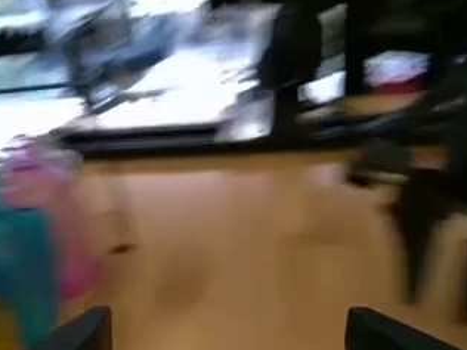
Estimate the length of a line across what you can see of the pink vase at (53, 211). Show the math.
Actual size ≈ 12.2 cm
Endpoints: (13, 147), (96, 281)
Size in pixels = √((96 − 13)² + (281 − 147)²) = 158 px
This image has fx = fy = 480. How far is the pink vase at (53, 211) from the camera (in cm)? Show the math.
Depth = focal length × actual size ÷ size in pixels = 480 × 12.2 ÷ 158 = 37.1 cm
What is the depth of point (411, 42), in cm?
81.9
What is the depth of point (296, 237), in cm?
48.2
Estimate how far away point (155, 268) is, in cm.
47.5
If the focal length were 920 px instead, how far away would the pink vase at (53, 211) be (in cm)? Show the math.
Depth = focal length × actual size ÷ size in pixels = 920 × 12.2 ÷ 158 = 71.0 cm
